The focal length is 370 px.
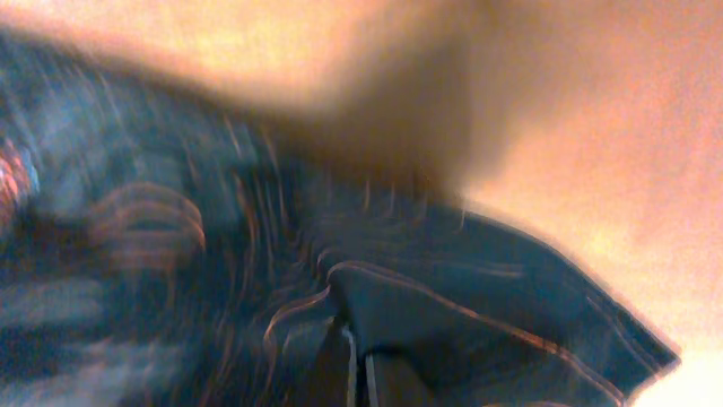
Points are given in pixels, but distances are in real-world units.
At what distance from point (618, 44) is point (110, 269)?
44.1 cm

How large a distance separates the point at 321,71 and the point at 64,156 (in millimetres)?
233

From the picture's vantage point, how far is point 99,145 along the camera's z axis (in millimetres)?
308

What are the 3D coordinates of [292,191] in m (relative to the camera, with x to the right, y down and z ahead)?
(-0.053, -0.008, 0.293)

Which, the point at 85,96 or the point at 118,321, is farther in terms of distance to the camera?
the point at 118,321

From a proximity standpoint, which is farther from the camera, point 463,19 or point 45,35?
point 45,35

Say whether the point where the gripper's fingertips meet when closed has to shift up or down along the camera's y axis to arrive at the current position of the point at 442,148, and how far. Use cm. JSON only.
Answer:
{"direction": "up", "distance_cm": 7.5}

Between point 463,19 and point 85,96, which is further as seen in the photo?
point 85,96

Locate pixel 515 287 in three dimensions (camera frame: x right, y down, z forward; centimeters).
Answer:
(12.1, 6.6, 28.1)

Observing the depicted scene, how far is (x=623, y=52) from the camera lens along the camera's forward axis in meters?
0.250

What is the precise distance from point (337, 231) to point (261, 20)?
17.0cm

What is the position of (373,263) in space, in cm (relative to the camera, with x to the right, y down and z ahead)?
(1.2, 4.8, 28.5)

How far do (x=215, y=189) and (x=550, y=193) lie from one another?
265 millimetres

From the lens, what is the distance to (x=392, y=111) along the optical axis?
27.7cm

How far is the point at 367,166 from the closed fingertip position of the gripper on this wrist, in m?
0.201

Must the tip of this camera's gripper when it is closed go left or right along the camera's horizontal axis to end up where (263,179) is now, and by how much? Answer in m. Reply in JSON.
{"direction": "left", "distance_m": 0.076}

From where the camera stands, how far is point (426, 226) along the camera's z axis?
0.284 metres

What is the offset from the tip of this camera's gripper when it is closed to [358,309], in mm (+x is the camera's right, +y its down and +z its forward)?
(1, 48, 188)

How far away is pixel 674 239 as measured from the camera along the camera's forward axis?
26.8 cm

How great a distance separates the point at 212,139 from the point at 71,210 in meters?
0.149

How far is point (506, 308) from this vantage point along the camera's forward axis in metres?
0.282

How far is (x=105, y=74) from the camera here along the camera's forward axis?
0.296 metres

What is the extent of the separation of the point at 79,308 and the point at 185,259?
0.111 m

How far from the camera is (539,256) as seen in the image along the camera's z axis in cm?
28.0

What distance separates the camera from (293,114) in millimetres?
286
